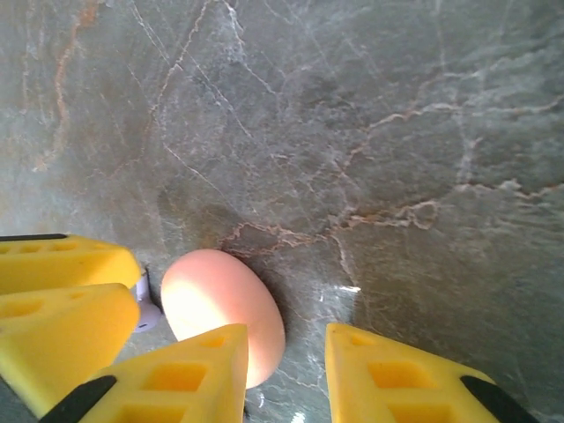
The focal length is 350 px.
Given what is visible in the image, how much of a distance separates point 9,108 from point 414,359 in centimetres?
27.5

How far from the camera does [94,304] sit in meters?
0.10

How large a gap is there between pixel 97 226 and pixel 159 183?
88mm

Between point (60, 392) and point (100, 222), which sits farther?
point (100, 222)

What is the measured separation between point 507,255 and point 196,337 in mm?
67

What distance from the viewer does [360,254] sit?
8.5cm

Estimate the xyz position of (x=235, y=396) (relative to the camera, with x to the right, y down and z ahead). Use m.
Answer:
(-0.011, 0.041, 0.075)

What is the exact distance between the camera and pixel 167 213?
0.454 feet

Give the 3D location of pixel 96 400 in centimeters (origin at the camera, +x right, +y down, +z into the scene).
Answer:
(-3.1, 3.2, 5.6)

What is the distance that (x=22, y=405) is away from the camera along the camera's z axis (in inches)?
3.52

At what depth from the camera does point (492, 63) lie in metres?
0.06

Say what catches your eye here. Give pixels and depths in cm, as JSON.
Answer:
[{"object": "case", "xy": [215, 300], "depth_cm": 10.1}]

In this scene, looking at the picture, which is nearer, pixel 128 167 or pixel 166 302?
pixel 166 302

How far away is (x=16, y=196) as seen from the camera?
0.30m

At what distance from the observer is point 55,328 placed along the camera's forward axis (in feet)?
0.30

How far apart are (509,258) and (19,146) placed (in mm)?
291

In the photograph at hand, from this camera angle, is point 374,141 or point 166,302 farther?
point 166,302

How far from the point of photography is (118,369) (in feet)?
0.22
